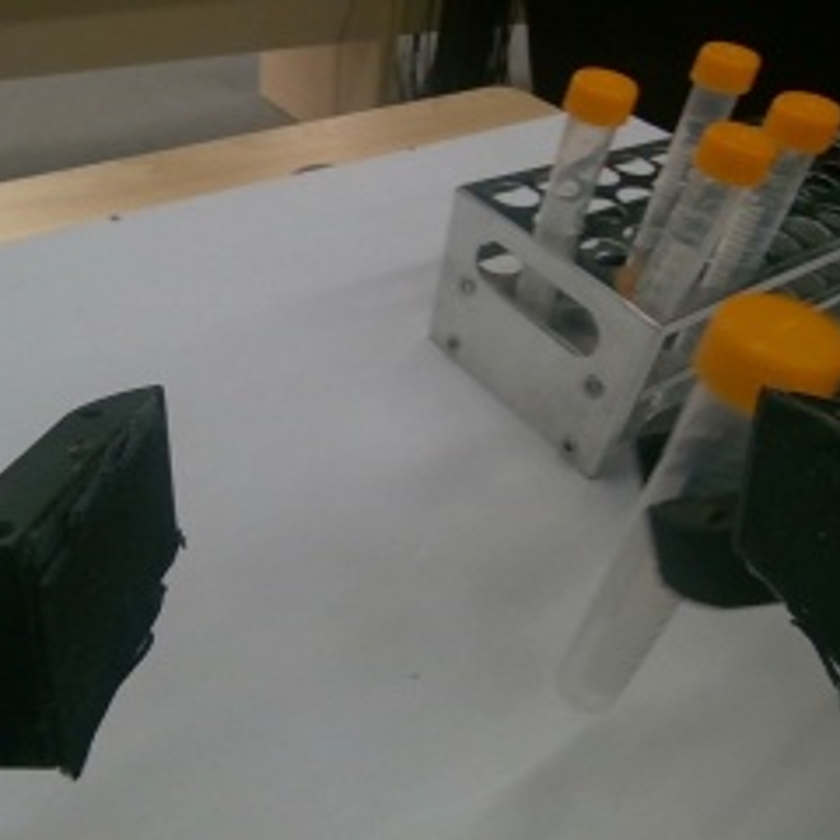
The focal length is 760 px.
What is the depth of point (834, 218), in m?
0.305
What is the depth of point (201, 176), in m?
0.473
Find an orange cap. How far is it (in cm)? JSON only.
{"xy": [778, 344], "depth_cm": 11.1}
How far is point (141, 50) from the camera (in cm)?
145.8
